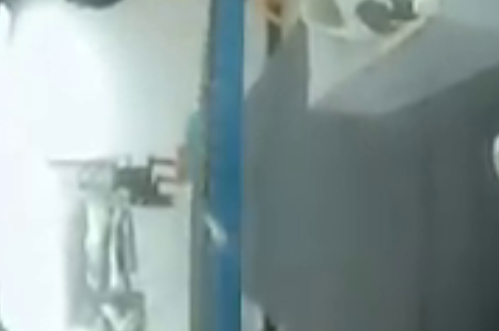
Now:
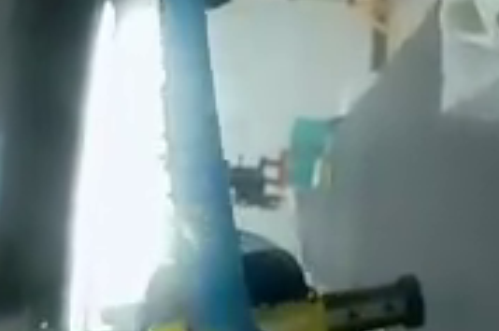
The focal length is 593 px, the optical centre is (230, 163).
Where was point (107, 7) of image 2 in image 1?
[2, 10]
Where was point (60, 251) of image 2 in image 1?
out of view
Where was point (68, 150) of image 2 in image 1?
out of view
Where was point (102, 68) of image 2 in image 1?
out of view
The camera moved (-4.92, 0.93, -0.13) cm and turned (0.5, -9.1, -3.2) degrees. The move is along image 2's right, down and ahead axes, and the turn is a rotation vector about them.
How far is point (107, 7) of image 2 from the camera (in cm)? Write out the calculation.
In image 1: (2, 10)
Lens distortion: too large to triangulate
Depth by eye ≈ 476.9 cm
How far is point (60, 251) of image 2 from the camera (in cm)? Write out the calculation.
In image 1: out of view, so can't triangulate
Depth by eye ≈ 451.9 cm
